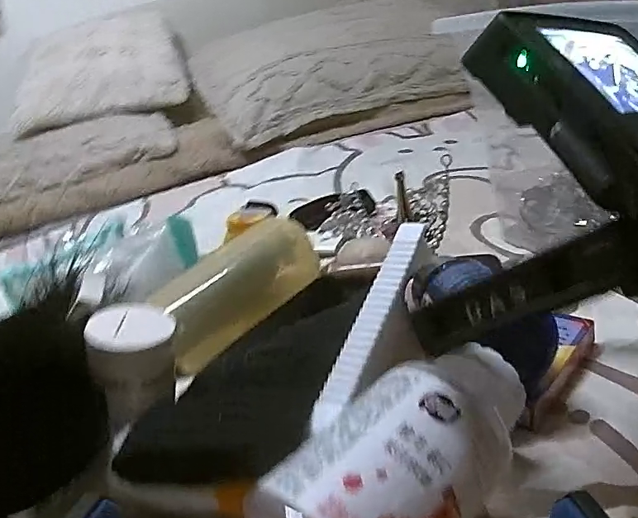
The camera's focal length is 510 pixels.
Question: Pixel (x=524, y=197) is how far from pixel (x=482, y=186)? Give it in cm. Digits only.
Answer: 18.0

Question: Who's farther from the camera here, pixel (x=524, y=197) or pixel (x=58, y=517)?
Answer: pixel (x=524, y=197)

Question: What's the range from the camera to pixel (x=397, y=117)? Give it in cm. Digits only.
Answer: 99.4

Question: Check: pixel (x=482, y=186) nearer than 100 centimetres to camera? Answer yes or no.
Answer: yes

